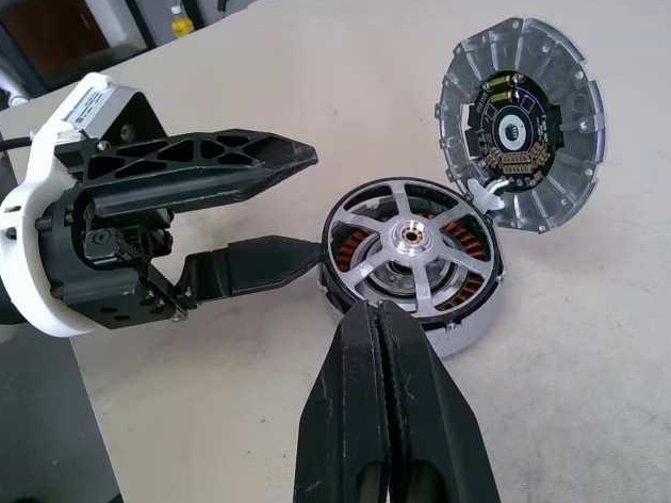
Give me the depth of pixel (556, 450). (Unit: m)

Looks like 0.156 metres.

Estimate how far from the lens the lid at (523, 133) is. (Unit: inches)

It's about 7.1 inches away.

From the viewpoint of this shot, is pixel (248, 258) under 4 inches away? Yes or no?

No

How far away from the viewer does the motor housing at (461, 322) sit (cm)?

Around 18.2 centimetres.

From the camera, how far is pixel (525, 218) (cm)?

I'd say 19.1 centimetres.

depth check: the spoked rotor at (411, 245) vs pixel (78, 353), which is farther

Pixel (78, 353), by depth.

